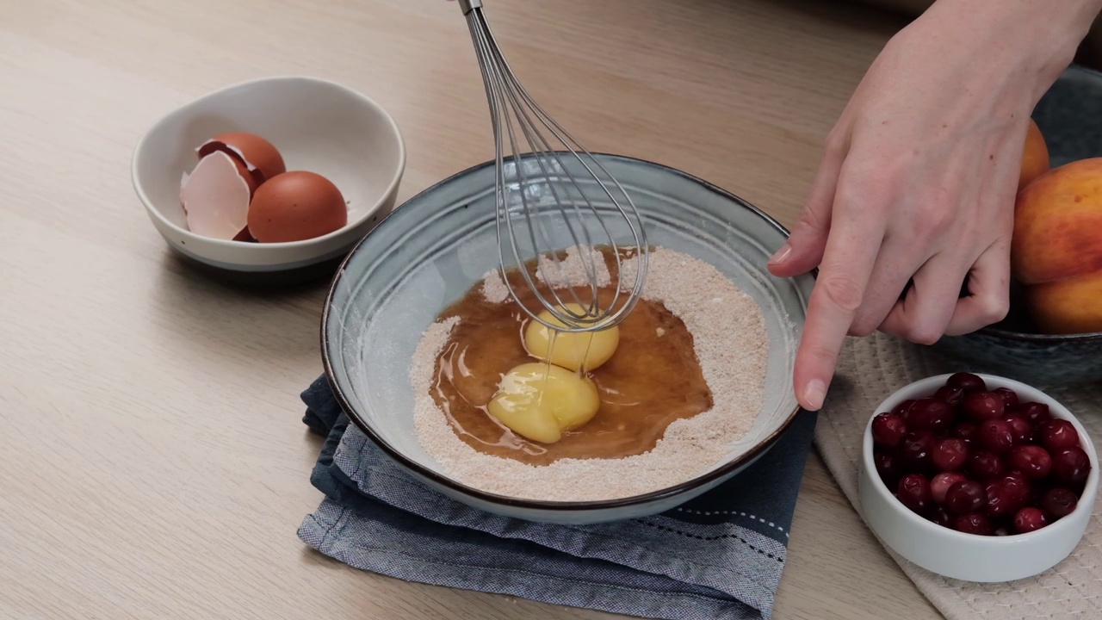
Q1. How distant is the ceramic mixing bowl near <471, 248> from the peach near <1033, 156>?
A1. approx. 0.265 m

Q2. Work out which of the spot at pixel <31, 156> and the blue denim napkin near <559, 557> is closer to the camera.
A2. the blue denim napkin near <559, 557>

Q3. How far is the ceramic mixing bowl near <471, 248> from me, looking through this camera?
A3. approx. 0.717 m

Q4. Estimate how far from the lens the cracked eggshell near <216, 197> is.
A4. approx. 0.736 m

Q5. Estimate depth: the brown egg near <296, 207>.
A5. approx. 0.712 m

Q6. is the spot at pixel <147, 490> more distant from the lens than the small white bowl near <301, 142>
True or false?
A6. false

